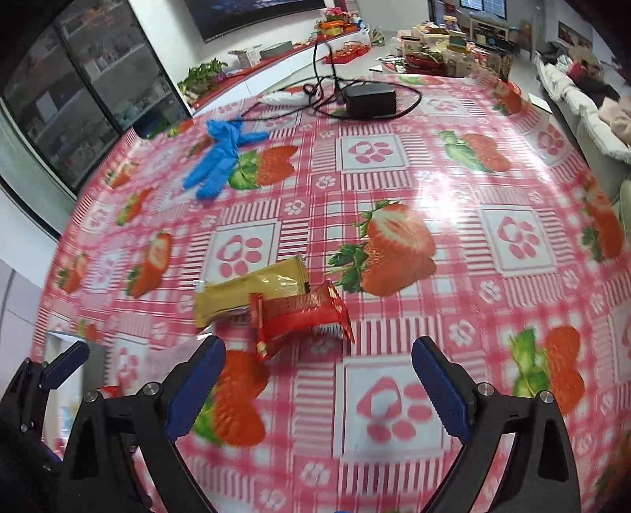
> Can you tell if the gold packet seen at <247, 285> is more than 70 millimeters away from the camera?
yes
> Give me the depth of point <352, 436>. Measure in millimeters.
124 millimeters.
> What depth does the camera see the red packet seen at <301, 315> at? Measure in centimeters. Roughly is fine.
Somewhere near 14 centimeters.
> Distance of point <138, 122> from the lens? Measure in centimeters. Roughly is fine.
99 centimeters or so.
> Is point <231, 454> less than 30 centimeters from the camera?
yes
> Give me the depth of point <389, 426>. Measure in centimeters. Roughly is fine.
That's 12 centimeters.
